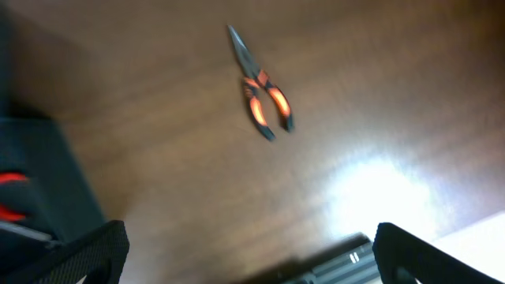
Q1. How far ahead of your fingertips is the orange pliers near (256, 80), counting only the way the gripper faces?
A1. Something like 29.0 cm.

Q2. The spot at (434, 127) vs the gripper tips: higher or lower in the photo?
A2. The spot at (434, 127) is higher in the photo.

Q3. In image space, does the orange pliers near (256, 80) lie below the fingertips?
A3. No.

